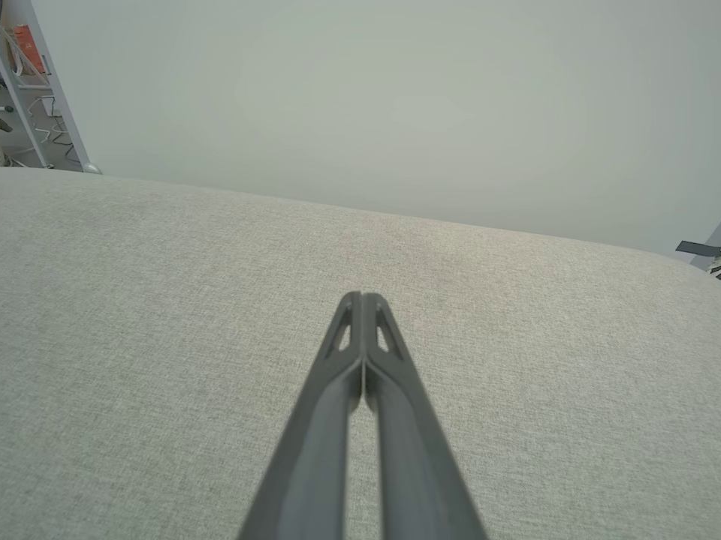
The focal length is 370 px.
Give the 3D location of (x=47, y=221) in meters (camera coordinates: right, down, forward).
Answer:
(-0.329, -0.051, 0.371)

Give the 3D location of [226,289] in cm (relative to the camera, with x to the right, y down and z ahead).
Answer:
(-11.2, 1.7, 30.6)

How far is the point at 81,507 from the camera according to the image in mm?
182

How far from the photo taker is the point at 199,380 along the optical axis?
239 millimetres

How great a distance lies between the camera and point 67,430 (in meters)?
0.209

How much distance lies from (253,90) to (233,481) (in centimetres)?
57.4

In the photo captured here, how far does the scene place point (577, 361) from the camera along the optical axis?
11.06 inches

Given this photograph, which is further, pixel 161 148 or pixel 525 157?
pixel 161 148

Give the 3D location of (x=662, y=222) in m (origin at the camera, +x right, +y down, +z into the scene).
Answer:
(0.479, -0.076, 0.584)

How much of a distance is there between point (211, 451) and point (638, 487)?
0.815ft

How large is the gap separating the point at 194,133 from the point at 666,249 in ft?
2.756

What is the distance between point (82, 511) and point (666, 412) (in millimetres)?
363

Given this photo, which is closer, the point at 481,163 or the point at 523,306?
the point at 523,306

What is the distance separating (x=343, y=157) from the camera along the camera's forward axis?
24.71 inches

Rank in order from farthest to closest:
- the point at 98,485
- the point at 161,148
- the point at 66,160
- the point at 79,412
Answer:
the point at 66,160
the point at 161,148
the point at 79,412
the point at 98,485

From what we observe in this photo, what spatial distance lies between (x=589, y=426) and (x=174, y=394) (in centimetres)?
26.8

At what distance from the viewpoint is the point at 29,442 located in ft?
0.664

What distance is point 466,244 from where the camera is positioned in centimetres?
40.9

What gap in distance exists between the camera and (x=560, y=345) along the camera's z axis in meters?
0.293

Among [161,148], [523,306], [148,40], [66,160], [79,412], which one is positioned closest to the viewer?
[79,412]

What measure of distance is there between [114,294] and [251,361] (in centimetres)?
13.8

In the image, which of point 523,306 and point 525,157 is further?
point 525,157

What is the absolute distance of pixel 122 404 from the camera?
22.3cm
